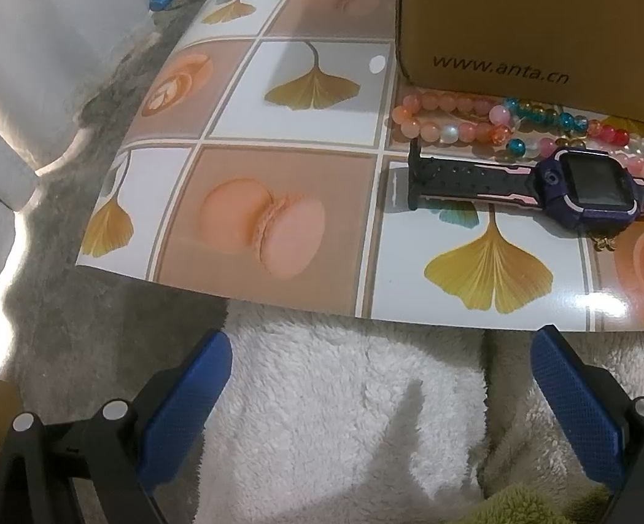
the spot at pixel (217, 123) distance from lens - 0.194 m.
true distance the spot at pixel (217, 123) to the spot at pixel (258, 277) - 0.097 m.
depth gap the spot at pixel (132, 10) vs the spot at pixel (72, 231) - 0.301 m.
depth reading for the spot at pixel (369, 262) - 0.150 m.
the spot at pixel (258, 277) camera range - 0.154 m.
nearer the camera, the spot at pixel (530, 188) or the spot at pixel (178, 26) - The spot at pixel (530, 188).
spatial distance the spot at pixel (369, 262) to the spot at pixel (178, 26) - 1.381 m.
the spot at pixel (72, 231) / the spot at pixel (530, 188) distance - 1.013 m.
